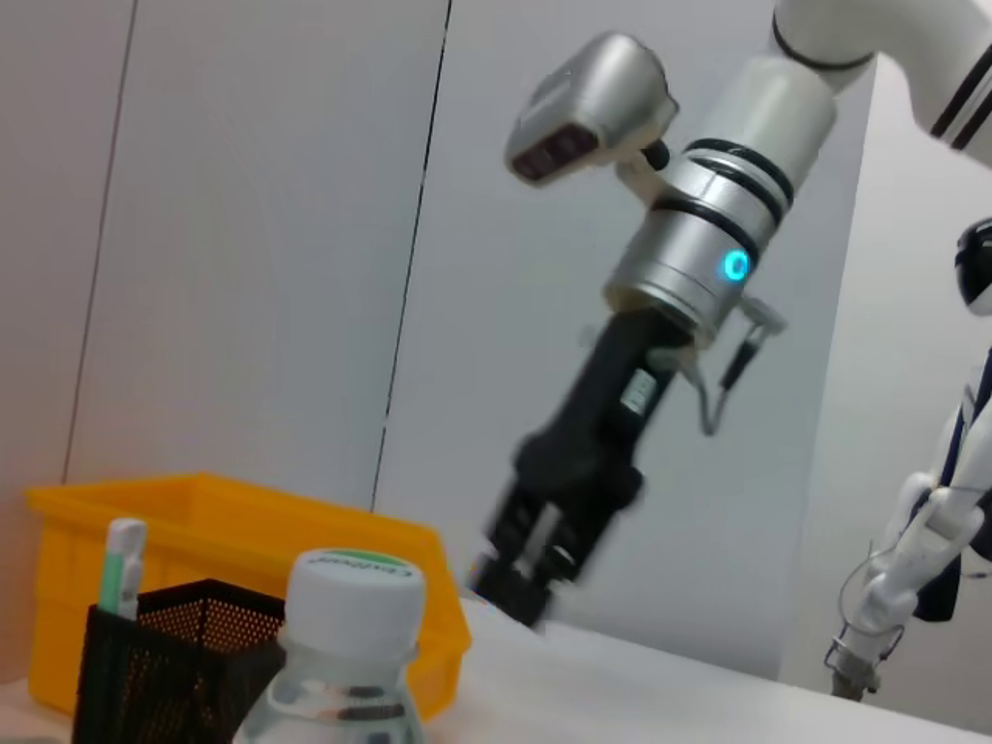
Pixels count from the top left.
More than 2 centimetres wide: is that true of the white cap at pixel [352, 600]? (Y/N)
Y
